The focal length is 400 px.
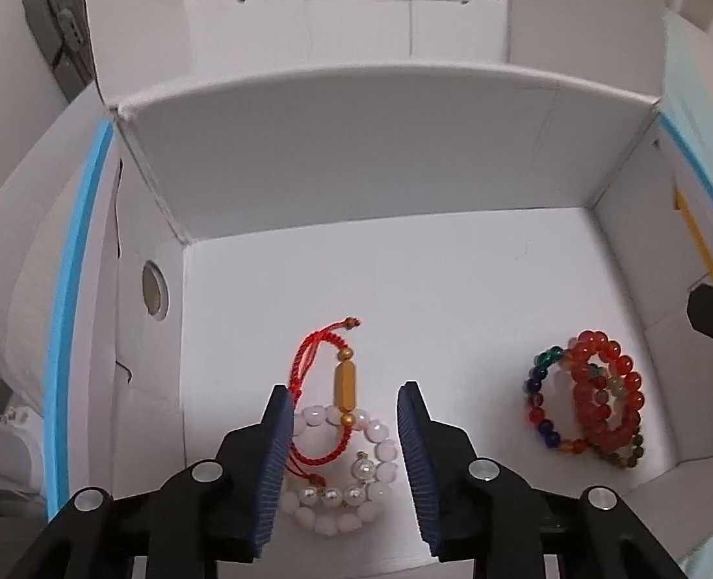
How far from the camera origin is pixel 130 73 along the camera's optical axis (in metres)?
0.176

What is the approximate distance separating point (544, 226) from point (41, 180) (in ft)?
1.510

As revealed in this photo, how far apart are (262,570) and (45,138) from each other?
0.482 metres

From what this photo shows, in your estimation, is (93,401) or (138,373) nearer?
(93,401)

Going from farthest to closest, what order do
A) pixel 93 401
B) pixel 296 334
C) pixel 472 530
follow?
pixel 296 334 → pixel 93 401 → pixel 472 530

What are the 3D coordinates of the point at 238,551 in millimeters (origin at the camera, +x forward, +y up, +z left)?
(60, -48, 22)

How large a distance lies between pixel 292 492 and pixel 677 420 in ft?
0.885

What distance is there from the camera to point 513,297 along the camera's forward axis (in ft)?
0.835

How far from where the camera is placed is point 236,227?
0.257m

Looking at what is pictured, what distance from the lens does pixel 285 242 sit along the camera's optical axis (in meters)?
0.264

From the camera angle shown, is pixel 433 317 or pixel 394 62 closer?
pixel 394 62

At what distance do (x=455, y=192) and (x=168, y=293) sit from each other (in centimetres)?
19.8

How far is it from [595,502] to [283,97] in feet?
0.643

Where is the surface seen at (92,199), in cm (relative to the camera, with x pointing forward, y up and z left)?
(13.6, 3.8, 10.9)

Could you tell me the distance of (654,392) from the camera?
226 mm

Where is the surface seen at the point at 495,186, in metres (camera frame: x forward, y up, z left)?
(0.261, 0.072, -0.097)

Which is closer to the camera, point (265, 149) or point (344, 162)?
point (265, 149)

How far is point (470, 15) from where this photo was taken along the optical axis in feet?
1.147

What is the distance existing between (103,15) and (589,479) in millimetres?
387

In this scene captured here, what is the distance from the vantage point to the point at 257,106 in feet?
0.581

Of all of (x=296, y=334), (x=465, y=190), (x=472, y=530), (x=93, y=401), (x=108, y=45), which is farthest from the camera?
(x=465, y=190)

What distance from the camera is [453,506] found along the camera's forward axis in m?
0.069

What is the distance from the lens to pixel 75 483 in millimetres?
95
